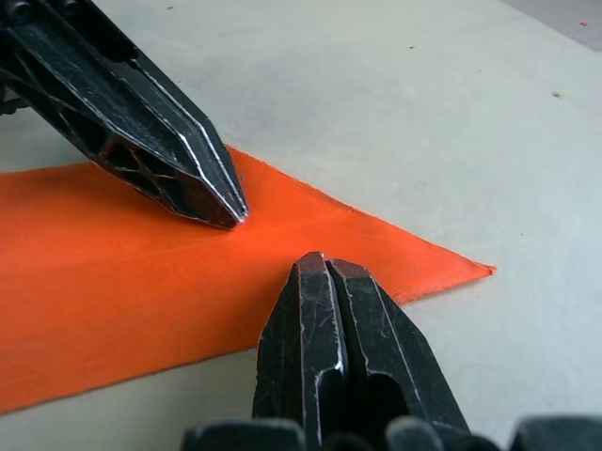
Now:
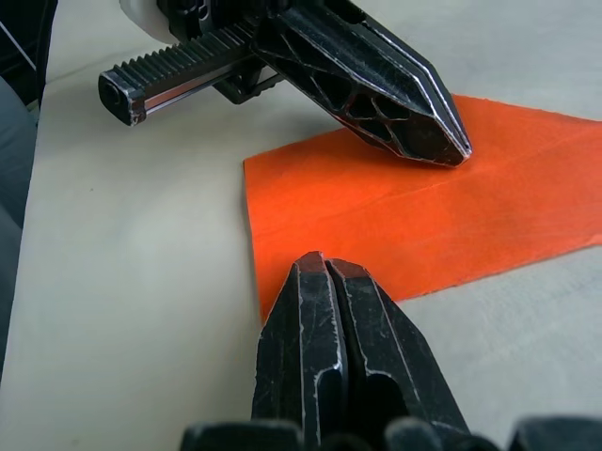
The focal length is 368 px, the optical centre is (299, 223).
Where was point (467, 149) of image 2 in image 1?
[241, 213]
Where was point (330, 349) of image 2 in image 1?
on the gripper
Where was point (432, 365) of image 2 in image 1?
on the gripper
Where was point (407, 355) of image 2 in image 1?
on the gripper
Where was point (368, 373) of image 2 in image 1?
on the gripper
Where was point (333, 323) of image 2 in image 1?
on the gripper
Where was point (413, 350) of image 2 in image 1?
on the gripper
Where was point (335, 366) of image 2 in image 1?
on the gripper
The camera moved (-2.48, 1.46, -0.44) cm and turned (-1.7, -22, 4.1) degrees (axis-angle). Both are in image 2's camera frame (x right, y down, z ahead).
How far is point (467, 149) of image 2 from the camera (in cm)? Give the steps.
In image 1: (241, 213)
Lens distortion: small
Corrected for the turn = (241, 213) rotated by (1.7, 22, -4.1) degrees = (383, 201)
Disparity in x = 383 - 467 = -84 px
Pixels from centre = 383 - 299 = 84 px
Depth = (focal length * move right - pixels from centre * move ahead) / disparity = (368 * (-2.48) - 84 * (-0.44)) / (-84) = (-912.64 - (-36.96)) / (-84) = -875.68 / (-84) = 10.4 cm
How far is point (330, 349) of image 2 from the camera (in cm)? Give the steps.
In image 1: it moves with the camera, so can't triangulate
Depth by eye: about 6.0 cm
